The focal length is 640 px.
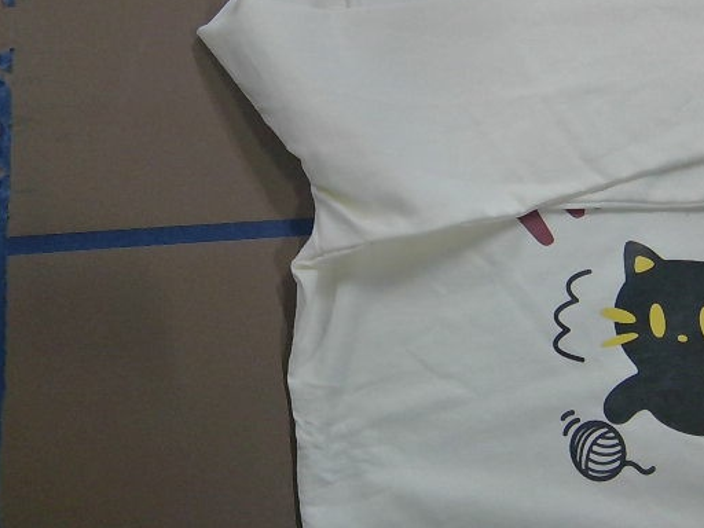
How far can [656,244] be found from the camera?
14.96 inches

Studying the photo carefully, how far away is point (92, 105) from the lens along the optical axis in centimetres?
35.0

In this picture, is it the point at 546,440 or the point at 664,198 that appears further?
the point at 664,198

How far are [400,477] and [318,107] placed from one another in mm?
207

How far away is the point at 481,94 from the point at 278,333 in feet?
0.618

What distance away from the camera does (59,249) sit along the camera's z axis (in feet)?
1.077

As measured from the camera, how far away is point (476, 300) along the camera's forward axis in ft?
1.166

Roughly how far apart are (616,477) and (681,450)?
4.1 centimetres

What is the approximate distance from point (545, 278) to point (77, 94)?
281mm

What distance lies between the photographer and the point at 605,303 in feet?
1.201

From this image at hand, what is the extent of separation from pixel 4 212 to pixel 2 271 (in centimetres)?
3.2

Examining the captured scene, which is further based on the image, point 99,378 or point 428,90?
point 428,90

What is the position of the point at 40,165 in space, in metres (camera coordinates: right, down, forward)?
(-0.168, -0.053, 0.337)

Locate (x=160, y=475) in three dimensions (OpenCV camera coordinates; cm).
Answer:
(-9.4, 10.4, 31.0)

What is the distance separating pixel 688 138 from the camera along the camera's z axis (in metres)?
0.401

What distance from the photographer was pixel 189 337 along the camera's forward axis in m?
0.328

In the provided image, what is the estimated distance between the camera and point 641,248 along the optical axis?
37.8 centimetres

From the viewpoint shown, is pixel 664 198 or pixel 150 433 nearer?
pixel 150 433

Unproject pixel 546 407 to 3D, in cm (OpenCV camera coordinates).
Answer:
(10.3, 7.6, 34.6)

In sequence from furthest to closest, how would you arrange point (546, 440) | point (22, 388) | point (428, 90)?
point (428, 90) → point (546, 440) → point (22, 388)

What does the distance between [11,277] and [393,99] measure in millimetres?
232

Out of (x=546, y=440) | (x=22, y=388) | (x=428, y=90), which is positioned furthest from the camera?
(x=428, y=90)

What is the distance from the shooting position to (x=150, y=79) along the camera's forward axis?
14.11 inches
